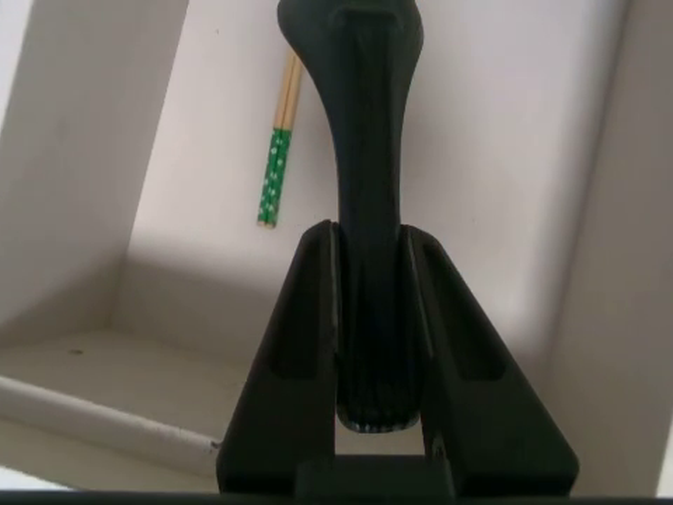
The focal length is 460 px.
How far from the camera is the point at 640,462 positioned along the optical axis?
7.79 inches

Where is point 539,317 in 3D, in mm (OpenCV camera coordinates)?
(148, 47, 334)

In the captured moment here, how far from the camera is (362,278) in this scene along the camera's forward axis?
115 mm

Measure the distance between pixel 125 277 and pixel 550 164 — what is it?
339 mm

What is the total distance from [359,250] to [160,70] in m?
0.30

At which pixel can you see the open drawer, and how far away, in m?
[14,211], 0.241 m

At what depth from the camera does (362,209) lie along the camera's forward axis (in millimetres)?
120

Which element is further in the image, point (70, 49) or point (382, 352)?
point (70, 49)

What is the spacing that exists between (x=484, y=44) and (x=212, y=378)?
317mm

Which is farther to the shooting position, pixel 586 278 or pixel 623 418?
pixel 586 278

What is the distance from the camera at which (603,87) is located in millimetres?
330

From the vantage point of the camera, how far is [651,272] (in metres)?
0.23

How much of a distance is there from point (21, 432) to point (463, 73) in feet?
1.17

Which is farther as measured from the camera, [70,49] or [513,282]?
[513,282]

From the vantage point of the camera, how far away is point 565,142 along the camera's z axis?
0.34 metres

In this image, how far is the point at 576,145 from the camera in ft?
1.11

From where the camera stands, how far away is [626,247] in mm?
256

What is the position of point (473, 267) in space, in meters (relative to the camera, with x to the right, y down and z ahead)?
(0.101, 0.011, 0.340)

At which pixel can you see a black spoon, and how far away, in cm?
(356,114), 12.6 cm
